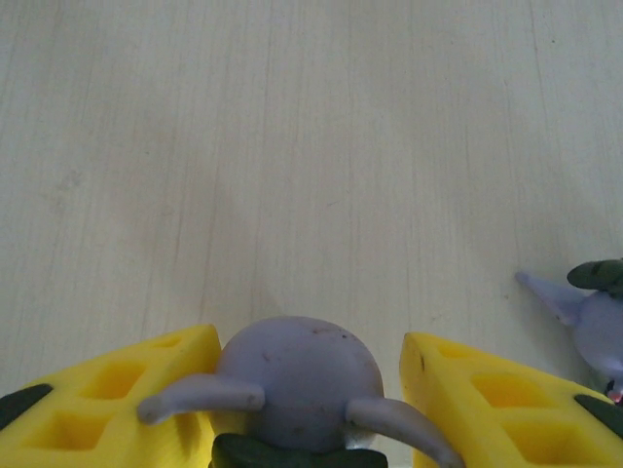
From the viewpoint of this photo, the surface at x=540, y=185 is 5.7 inches away.
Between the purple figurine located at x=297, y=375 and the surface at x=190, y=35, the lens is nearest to the purple figurine located at x=297, y=375.
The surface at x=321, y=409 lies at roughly 2.7 inches from the camera.
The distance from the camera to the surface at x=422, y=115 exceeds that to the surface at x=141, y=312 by 1.1 inches.
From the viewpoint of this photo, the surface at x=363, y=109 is 5.6 inches away.
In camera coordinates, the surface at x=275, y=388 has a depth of 2.8 inches.
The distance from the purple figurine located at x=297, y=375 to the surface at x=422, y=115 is 4.4 inches.
